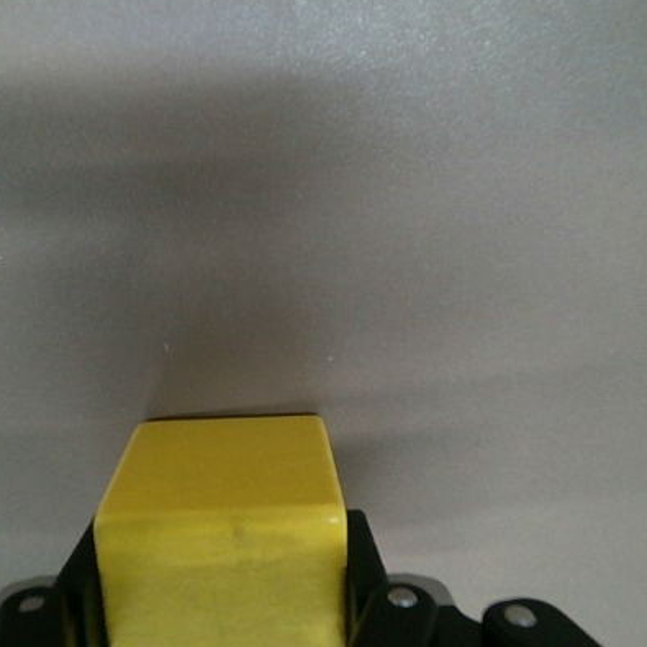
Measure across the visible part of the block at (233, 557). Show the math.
True size ≈ 4.9 cm
Edge pixels: (97, 557), (346, 557)
Size in pixels = 346 − 97 = 249 px
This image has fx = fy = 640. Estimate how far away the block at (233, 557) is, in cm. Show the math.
Distance from the camera = focal length × true size ÷ size in pixels = 640 × 4.9 ÷ 249 = 12.6 cm
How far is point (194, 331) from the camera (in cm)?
16.0
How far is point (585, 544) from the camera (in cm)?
18.1
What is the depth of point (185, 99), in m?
0.142
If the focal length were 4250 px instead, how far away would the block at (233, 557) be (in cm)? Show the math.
Distance from the camera = focal length × true size ÷ size in pixels = 4250 × 4.9 ÷ 249 = 83.6 cm
